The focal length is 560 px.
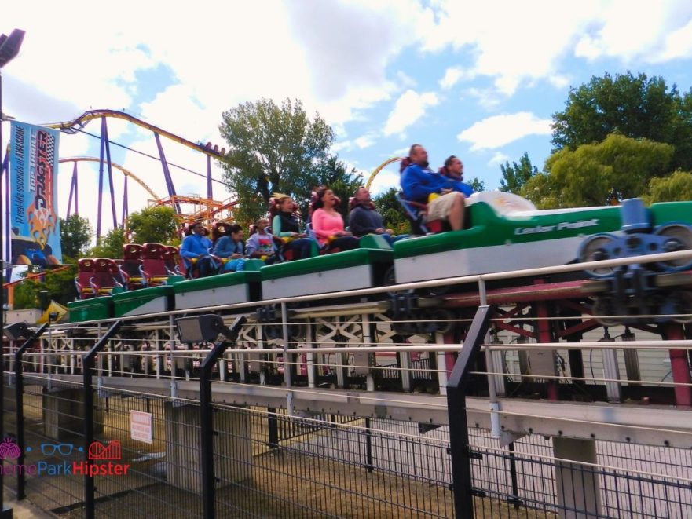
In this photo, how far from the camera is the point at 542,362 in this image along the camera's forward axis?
12.5ft

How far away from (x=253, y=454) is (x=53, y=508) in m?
3.93

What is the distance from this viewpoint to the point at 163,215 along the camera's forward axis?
1314 inches

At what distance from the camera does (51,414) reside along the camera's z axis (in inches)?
451

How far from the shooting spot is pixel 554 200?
916 inches

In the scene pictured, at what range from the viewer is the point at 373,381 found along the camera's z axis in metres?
4.82

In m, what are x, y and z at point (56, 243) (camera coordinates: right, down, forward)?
(-3.67, -0.20, 7.06)

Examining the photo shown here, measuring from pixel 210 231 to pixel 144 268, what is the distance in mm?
1982

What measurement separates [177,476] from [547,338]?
3.04m

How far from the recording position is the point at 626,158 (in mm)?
22466

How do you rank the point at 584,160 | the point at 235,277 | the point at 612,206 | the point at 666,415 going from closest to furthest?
the point at 666,415, the point at 612,206, the point at 235,277, the point at 584,160

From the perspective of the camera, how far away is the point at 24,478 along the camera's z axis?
6817 mm

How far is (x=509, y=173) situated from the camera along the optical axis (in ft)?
147

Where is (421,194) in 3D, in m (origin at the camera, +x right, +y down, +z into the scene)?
(0.69, -0.59, 5.12)

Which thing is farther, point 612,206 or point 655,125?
point 655,125

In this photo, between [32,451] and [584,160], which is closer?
[32,451]

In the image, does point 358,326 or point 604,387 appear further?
point 358,326

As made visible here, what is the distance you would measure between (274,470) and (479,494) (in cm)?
152

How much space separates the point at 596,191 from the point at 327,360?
19.6 meters

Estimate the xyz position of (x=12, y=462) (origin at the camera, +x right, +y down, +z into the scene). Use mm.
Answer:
(-4254, 2588, 7097)

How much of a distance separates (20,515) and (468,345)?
6213 mm

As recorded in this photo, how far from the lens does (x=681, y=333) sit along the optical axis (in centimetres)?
327

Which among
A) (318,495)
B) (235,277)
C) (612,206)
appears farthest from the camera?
(235,277)
